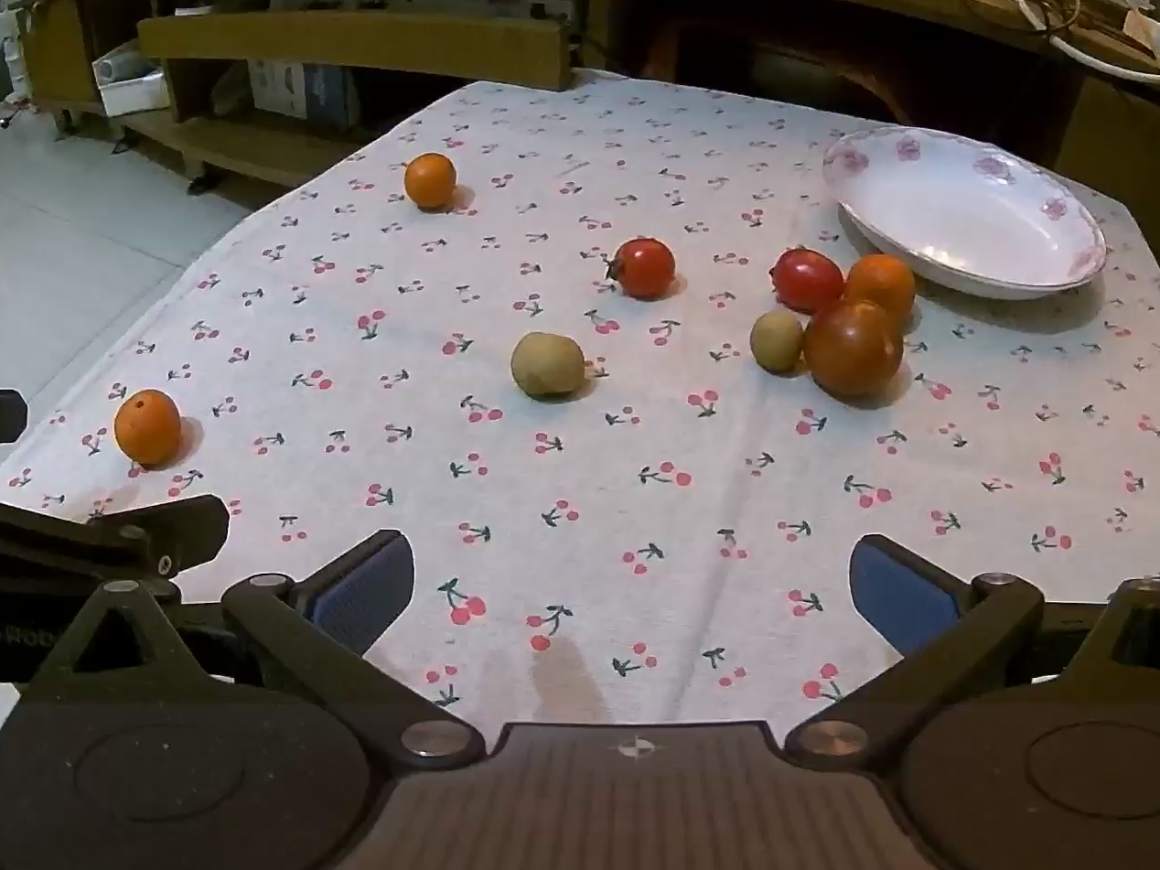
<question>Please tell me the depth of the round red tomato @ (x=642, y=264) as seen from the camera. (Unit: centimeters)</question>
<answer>~31.8cm</answer>
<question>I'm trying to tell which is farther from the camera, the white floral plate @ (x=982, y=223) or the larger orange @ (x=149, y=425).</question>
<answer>the white floral plate</answer>
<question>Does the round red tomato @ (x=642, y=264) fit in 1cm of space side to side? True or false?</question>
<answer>false</answer>
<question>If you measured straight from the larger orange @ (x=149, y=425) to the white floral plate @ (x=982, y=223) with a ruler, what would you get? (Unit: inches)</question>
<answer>~18.2in</answer>
